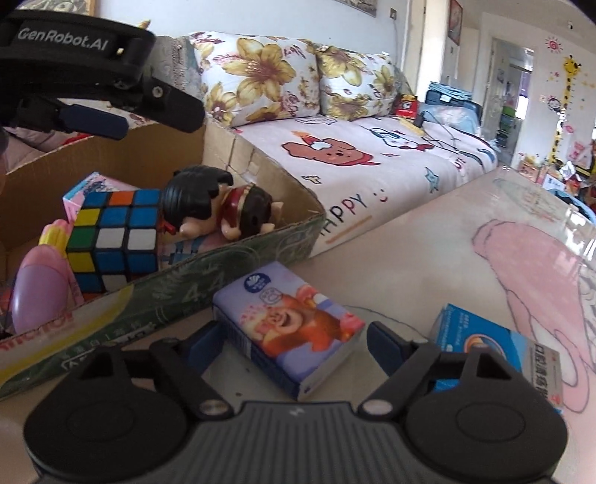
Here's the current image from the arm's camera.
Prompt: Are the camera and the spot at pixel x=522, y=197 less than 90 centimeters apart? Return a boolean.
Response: True

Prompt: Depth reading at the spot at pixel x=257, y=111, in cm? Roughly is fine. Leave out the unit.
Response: 78

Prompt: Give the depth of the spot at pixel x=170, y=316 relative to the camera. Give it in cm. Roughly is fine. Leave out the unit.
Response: 15

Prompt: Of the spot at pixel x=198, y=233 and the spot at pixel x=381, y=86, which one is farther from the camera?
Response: spot at pixel x=381, y=86

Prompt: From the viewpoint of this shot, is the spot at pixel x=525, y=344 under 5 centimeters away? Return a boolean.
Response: False

